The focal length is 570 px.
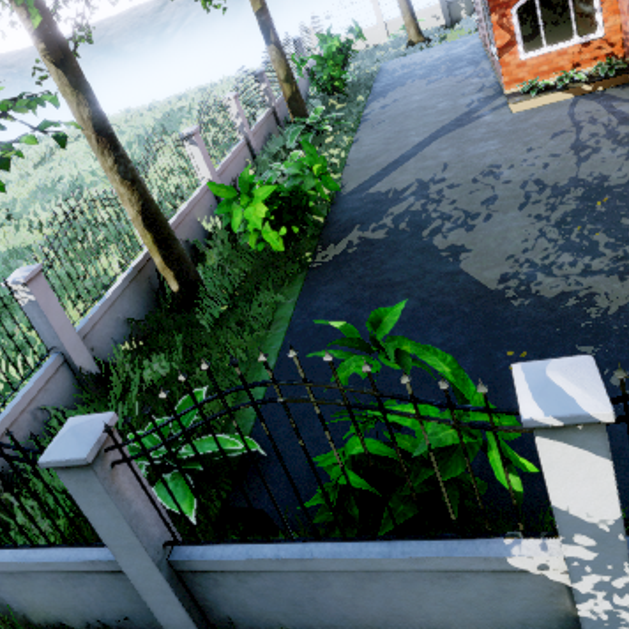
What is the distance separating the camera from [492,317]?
7983 millimetres

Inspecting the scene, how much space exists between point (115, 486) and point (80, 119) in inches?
260

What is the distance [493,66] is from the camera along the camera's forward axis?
17432 mm

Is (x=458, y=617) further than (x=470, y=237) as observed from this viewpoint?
No

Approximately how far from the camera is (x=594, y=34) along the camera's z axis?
13.5 metres

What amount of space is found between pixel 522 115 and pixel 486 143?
5.52ft

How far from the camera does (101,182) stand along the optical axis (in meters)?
20.6

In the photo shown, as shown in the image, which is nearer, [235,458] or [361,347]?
[361,347]

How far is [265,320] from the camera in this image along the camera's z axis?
379 inches

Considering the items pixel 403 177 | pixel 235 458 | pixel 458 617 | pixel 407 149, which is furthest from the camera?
pixel 407 149

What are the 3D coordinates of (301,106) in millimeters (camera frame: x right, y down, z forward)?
(-442, -6907, 17697)

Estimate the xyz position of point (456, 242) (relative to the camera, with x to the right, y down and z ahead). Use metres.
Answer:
(2.45, -1.32, 9.86)

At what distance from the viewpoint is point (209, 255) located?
1222 cm

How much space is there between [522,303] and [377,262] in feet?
9.51

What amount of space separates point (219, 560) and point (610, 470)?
2937mm

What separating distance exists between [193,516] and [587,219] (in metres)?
7.26

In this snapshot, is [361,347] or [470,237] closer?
[361,347]

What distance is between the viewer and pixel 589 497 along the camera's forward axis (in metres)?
3.46

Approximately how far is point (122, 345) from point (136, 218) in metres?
2.24

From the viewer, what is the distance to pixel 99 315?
31.1 feet

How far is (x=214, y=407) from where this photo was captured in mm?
7992

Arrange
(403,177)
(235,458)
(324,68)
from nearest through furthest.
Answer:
(235,458) → (403,177) → (324,68)

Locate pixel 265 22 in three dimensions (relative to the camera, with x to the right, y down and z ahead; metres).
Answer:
(-1.52, -9.21, 16.35)
